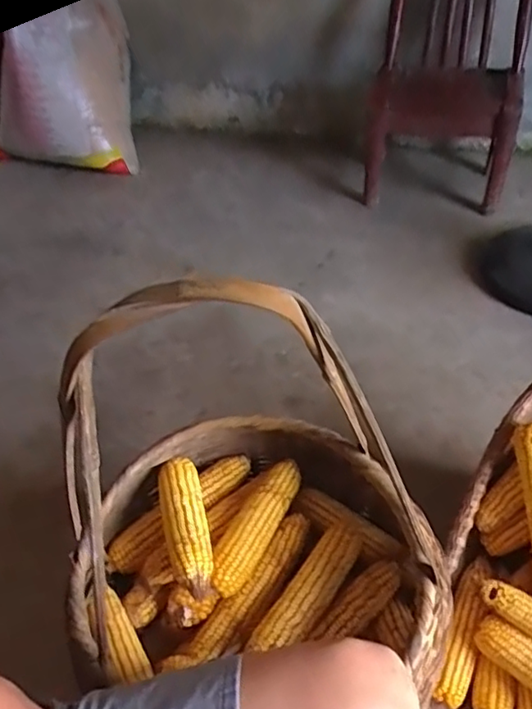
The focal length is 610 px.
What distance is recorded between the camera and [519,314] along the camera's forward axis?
126.8 centimetres

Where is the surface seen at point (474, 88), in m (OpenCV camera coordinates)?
(0.509, -0.645, 1.513)

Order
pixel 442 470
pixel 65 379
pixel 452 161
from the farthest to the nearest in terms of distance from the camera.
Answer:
1. pixel 452 161
2. pixel 442 470
3. pixel 65 379

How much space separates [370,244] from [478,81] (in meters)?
0.535

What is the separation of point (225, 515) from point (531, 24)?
1.302 meters

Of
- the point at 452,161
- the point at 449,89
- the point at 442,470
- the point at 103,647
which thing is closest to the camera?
the point at 103,647

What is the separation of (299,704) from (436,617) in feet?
0.876

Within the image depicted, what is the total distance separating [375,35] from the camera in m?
1.381

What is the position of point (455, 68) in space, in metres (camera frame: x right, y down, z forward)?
(0.446, -0.669, 1.462)

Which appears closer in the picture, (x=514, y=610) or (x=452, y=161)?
(x=514, y=610)

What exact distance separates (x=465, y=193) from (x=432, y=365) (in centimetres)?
75.3

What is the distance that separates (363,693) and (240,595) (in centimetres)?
36.2

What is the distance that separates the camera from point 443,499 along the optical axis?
3.601 feet

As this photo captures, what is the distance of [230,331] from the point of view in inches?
50.05

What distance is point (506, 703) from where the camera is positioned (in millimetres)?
706

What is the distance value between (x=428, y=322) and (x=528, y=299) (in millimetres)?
254

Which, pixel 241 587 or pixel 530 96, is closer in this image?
pixel 241 587

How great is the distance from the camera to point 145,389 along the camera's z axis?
1210 mm

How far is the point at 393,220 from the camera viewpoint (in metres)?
1.347

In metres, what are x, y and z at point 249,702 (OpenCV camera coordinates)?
(-0.010, 0.207, 0.350)

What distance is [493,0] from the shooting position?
1.378 meters

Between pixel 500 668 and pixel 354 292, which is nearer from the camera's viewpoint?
pixel 500 668

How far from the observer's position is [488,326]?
48.52 inches
